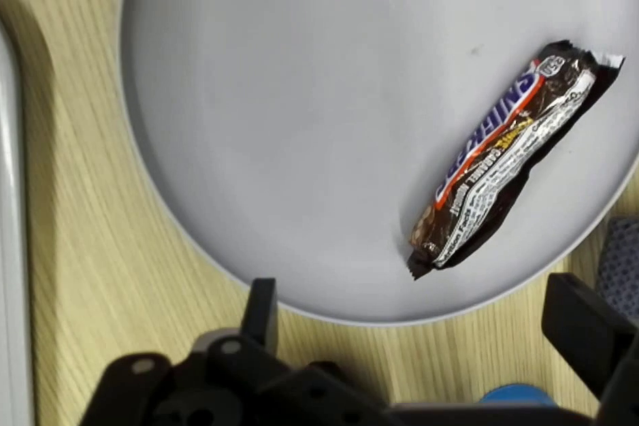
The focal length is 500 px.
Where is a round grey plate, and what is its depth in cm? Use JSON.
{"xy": [285, 135], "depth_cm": 26.1}
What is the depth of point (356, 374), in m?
0.315
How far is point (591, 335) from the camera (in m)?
0.130
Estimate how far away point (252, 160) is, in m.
0.265
